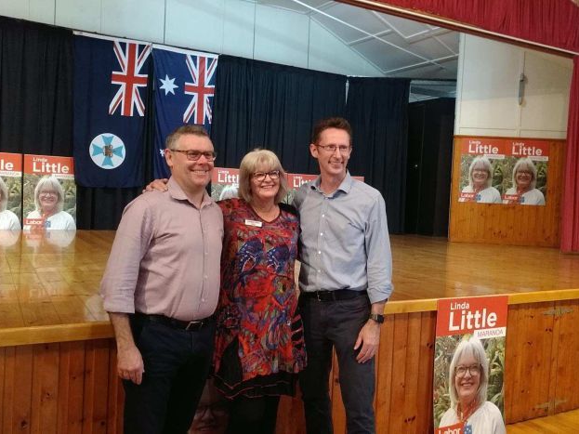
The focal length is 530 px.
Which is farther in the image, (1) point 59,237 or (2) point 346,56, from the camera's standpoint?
(2) point 346,56

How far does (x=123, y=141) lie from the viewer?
6.92 m

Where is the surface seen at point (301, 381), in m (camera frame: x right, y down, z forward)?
(0.05, 0.63, 2.04)

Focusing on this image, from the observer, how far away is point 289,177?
26.3 ft

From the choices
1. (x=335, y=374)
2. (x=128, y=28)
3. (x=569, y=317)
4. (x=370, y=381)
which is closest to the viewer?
(x=370, y=381)

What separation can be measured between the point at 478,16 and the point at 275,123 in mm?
3693

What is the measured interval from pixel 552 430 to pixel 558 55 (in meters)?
4.51

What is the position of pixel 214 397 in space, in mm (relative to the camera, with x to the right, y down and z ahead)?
(-326, 781, 2287)

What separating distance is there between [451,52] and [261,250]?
6.82m

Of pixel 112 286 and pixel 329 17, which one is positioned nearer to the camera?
pixel 112 286

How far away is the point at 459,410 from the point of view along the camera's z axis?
2.78 metres

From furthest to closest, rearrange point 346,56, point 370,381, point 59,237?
point 346,56 > point 59,237 > point 370,381

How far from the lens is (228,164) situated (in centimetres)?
769

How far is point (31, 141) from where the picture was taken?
21.4 ft

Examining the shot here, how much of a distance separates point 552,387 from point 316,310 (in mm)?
2103

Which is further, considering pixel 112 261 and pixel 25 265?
pixel 25 265

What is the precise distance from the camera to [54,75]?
259 inches

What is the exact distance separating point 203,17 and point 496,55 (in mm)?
4080

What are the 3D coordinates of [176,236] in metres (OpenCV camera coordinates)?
(-0.35, 0.06, 1.61)

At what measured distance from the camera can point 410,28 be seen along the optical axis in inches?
291

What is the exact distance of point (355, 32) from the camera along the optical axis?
8.13 metres

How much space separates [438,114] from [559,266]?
14.1 feet

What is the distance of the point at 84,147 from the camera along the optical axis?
6693 millimetres
